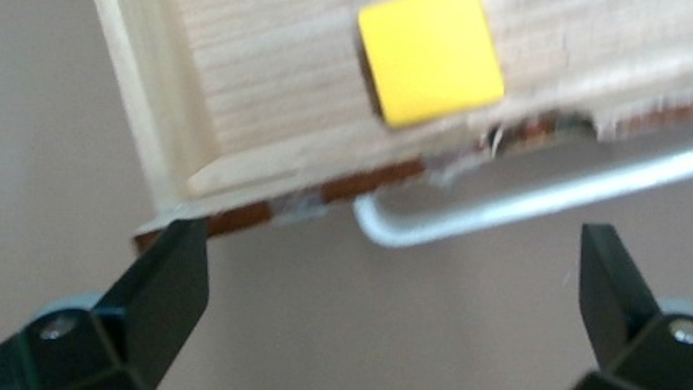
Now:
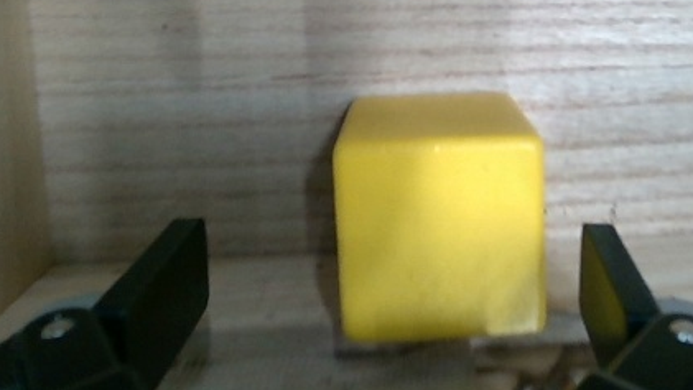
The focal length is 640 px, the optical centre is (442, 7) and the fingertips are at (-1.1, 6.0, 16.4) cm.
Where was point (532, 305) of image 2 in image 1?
[494, 85]
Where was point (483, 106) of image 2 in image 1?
out of view
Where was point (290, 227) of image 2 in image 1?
[358, 100]
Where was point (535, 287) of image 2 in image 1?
[494, 74]
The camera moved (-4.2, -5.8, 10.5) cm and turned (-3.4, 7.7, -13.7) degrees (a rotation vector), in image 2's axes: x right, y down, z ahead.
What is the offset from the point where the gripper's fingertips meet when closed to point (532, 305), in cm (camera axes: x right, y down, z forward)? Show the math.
Same point in image 1: (494, 85)
Lens distortion: small
Without the rotation = (494, 85) rotated by (3.4, -7.7, 13.7) degrees = (393, 47)
Disparity in y = 47 - 305 = -258 px
Pixels from centre = 47 - 7 = 40 px
Depth = (focal length · move down - pixels from centre · move ahead) / disparity = (640 · (-5.8) - 40 · 10.5) / (-258) = (-3712 - 420) / (-258) = -4132 / (-258) = 16.0 cm
Right of the camera = (x - centre x) · depth / focal length = (532 - 442) · 16.0 / 640 = 2.2 cm
Down from the camera = (y - centre y) · depth / focal length = (305 - 7) · 16.0 / 640 = 7.5 cm
From the fingertips = (right, down, depth) - fingertips = (2.2, 7.5, 16.0) - (-1.1, 6.0, 16.4) = (3.3, 1.5, -0.4) cm
Between the fingers? maybe
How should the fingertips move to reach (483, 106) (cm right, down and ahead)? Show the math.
Same point in image 1: out of view, so can't triangulate
Estimated depth ≈ 18.4 cm
Right of the camera = (x - centre x) · depth / focal length = (483 - 442) · 18.4 / 640 = 1.2 cm
Down from the camera = (y - centre y) · depth / focal length = (106 - 7) · 18.4 / 640 = 2.8 cm
From the fingertips = (right, down, depth) - fingertips = (1.2, 2.8, 18.4) - (-1.1, 6.0, 16.4) = (2.3, -3.2, 2.0) cm
Between the fingers? no
